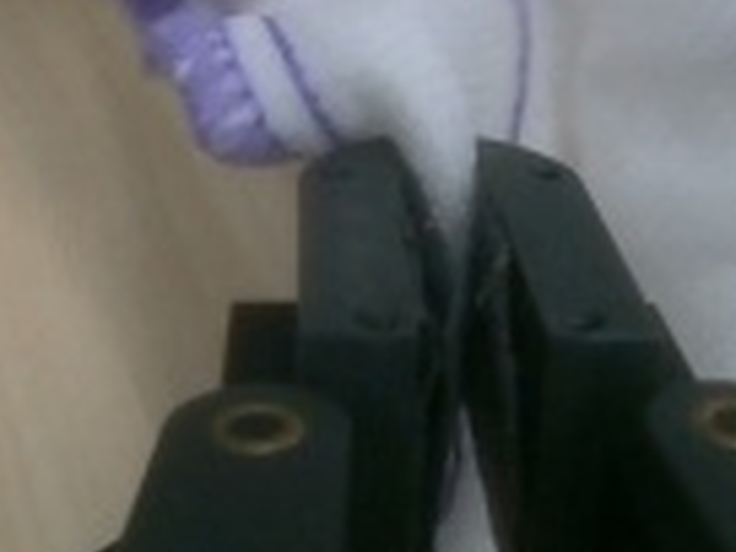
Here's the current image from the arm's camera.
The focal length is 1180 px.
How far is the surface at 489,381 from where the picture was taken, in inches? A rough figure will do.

3 in.

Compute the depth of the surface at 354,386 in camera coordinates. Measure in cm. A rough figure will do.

8 cm.

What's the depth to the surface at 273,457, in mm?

67 mm.

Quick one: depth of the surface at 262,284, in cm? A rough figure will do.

14 cm.

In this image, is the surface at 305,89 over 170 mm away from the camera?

Nope.

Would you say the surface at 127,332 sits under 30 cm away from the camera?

Yep.

